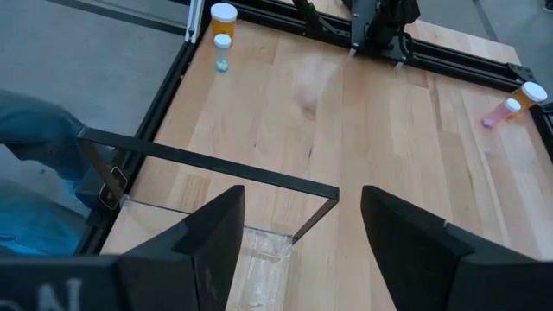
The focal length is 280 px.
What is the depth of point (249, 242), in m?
0.319
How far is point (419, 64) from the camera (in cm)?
61.3
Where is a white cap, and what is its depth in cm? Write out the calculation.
Location: (225, 13)
Endpoints: (211, 12), (237, 12)
Apparent size = 237 - 211 = 26 px
Physical size ≈ 4.5 cm
Distance from the camera = focal length × physical size / apparent size = 280 × 4.5 / 26 = 48.5 cm
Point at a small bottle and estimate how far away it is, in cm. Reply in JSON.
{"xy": [510, 107], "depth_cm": 51.4}
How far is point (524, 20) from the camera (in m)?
2.351
